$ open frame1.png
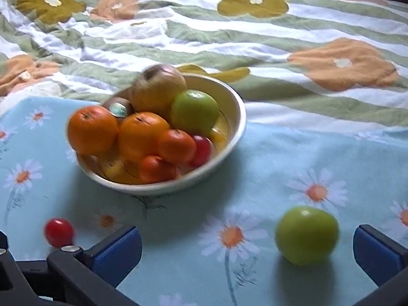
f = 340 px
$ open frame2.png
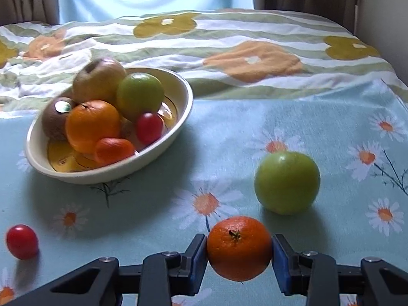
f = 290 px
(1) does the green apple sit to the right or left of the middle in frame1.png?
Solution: Right.
